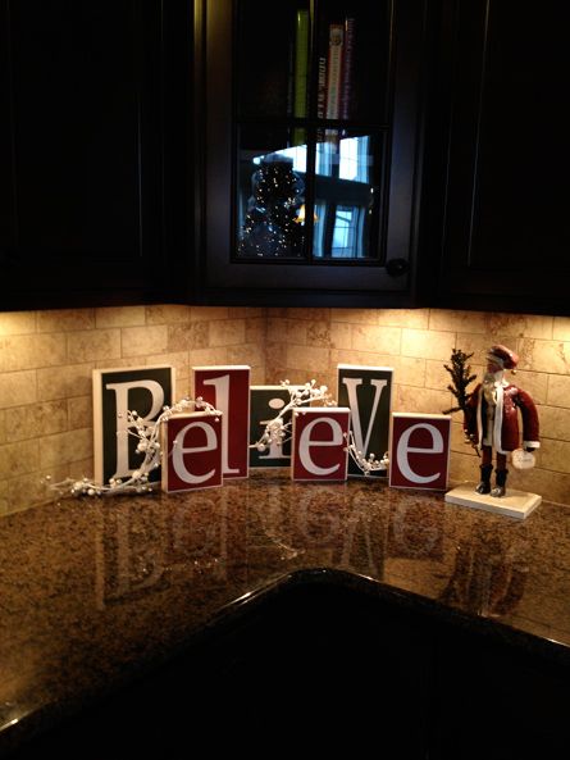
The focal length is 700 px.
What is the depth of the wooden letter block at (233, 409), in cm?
190.5
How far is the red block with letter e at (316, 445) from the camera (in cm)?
191.7
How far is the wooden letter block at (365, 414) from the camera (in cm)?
194.0
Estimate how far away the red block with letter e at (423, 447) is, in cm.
186.2
